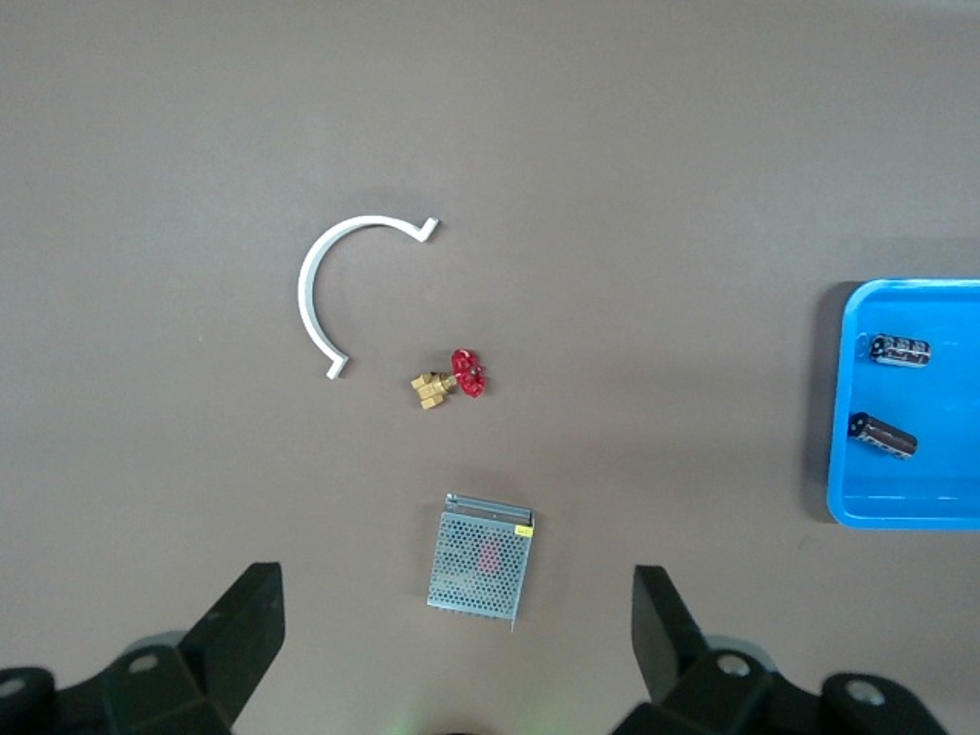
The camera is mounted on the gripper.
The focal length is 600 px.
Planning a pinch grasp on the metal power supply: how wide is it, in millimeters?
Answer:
approx. 98 millimeters
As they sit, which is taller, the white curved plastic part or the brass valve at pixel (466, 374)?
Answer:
the brass valve
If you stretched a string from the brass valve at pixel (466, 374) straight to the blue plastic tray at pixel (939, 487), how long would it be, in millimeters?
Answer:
approx. 533 millimeters
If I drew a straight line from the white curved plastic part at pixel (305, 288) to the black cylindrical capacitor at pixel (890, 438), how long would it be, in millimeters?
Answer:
approx. 627 millimeters
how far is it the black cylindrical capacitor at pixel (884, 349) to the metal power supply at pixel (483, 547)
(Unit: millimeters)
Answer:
approx. 467 millimeters
